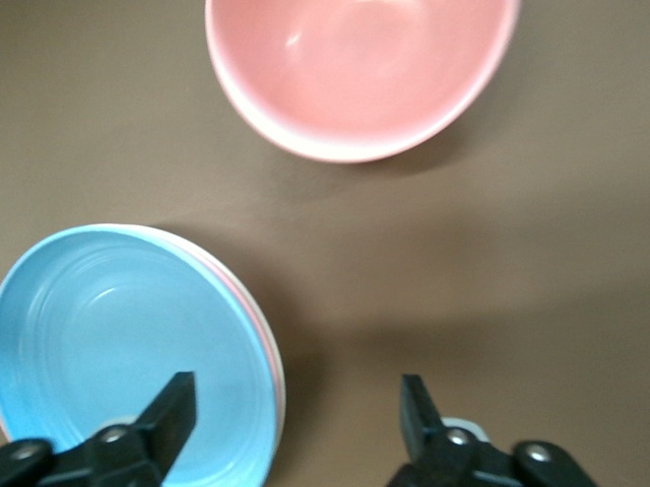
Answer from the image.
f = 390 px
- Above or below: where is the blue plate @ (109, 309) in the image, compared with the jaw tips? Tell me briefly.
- The blue plate @ (109, 309) appears above the jaw tips in the image.
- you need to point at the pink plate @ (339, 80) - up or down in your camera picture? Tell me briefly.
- Head up to aim at the pink plate @ (339, 80).
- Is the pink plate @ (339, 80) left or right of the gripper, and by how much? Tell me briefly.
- Roughly 1.8cm right.
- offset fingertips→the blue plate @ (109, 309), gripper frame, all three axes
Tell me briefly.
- I'd say 13.0cm left, 0.7cm up and 9.1cm forward.
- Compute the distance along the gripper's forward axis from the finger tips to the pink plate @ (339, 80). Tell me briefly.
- 6.9cm or so.
